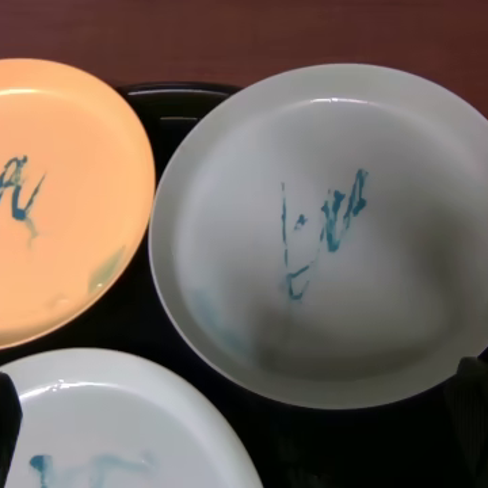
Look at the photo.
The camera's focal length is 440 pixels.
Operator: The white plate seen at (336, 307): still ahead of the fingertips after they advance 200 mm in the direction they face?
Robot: No.
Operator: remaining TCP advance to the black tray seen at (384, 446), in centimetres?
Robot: 6.9 cm.
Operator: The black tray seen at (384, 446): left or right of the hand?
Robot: Right.
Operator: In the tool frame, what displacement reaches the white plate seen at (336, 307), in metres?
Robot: 0.055 m right, 0.046 m down and 0.110 m forward.
